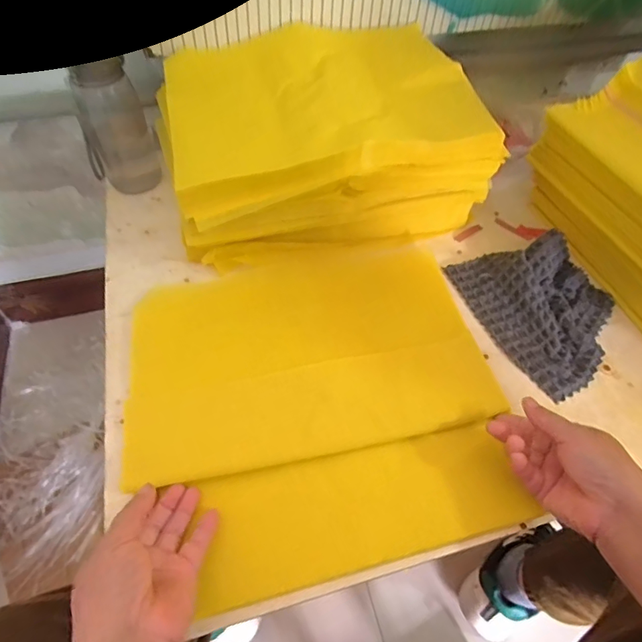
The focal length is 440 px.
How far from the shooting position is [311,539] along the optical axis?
37.0cm

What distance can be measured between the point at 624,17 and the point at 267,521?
0.946 metres

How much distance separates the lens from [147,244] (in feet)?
1.875

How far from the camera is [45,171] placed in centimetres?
74.7

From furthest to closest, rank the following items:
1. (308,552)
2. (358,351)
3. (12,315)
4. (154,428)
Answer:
(12,315) > (358,351) > (154,428) > (308,552)

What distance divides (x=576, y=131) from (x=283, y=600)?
0.538 m

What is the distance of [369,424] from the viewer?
42.2cm

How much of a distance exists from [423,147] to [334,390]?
27.4 centimetres

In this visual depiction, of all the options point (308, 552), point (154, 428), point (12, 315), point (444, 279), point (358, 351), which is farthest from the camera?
point (12, 315)

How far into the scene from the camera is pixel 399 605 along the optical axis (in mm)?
693

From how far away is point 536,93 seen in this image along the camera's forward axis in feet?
2.920

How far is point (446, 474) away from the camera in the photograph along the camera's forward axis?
1.294ft

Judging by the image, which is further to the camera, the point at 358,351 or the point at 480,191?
the point at 480,191

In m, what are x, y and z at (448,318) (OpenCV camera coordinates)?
(0.143, -0.003, 0.492)

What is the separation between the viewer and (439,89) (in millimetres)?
514

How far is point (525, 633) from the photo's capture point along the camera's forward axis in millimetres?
625

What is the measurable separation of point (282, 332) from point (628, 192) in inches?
14.90

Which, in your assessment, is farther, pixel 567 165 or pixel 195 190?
pixel 567 165

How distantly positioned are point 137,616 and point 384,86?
0.552m

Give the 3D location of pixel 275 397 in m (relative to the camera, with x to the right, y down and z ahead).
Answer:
(-0.045, 0.077, 0.440)

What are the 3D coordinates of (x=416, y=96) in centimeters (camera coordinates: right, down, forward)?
(10.9, -25.7, 50.5)

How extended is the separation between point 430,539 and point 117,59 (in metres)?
0.616

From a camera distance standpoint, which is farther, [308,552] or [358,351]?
[358,351]
